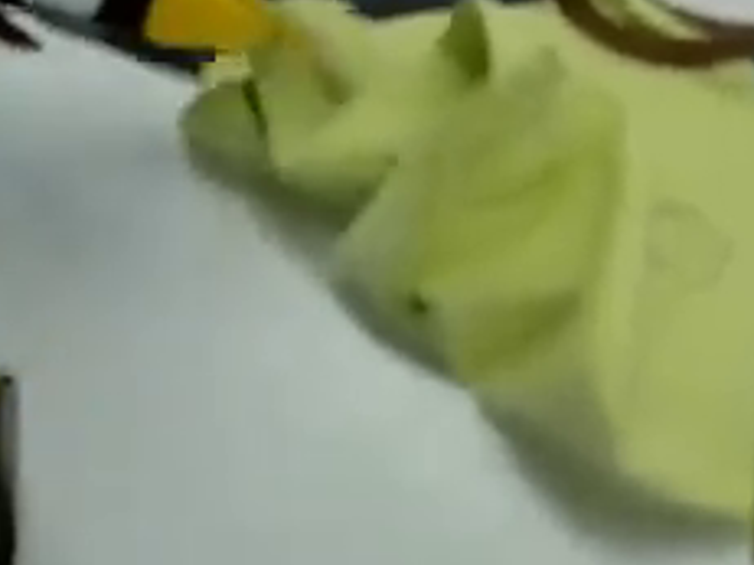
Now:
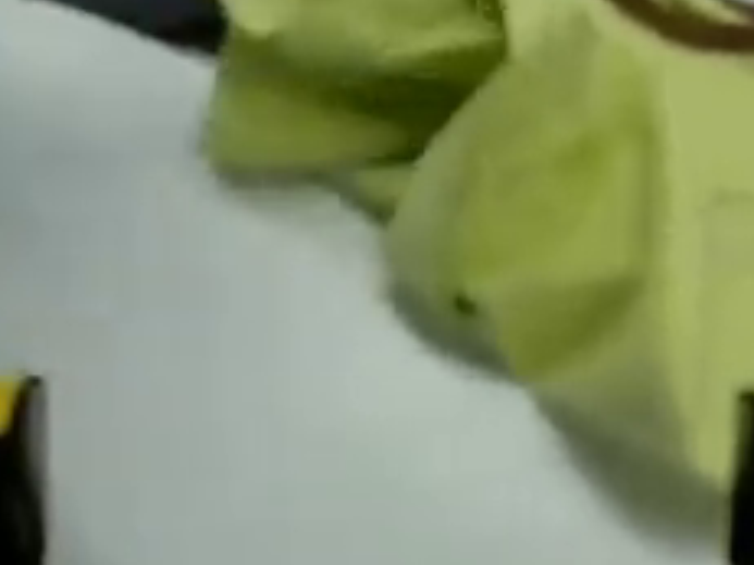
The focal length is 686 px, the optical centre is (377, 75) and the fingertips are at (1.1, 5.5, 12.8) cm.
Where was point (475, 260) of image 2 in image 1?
[432, 270]
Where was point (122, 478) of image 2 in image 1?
[91, 477]
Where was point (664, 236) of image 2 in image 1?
[612, 253]
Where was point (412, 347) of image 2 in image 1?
[369, 354]
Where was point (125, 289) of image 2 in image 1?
[100, 296]
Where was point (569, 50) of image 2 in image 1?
[537, 83]
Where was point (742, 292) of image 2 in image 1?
[686, 306]
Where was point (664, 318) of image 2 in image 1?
[601, 329]
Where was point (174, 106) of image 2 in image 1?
[153, 122]
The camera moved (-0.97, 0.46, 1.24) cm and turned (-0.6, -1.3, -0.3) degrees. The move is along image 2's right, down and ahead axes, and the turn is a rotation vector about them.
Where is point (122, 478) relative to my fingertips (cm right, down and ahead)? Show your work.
In image 1: (91, 477)
Lens distortion: too large to triangulate
Depth by eye ≈ 18.1 cm
Right of the camera ≈ -8.1 cm
Down from the camera ≈ 12.9 cm
Offset = (right, down, depth) − fingertips = (-8.1, 12.9, 18.1) − (1.1, 5.5, 12.8) = (-9.2, 7.4, 5.3) cm
Between the fingers? no
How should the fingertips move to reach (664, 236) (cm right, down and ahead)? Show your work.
In image 1: (612, 253)
Lens distortion: too large to triangulate
Depth by eye ≈ 17.7 cm
Right of the camera ≈ 8.1 cm
Down from the camera ≈ 4.5 cm
Offset = (right, down, depth) − fingertips = (8.1, 4.5, 17.7) − (1.1, 5.5, 12.8) = (7.0, -1.0, 4.9) cm
Between the fingers? no
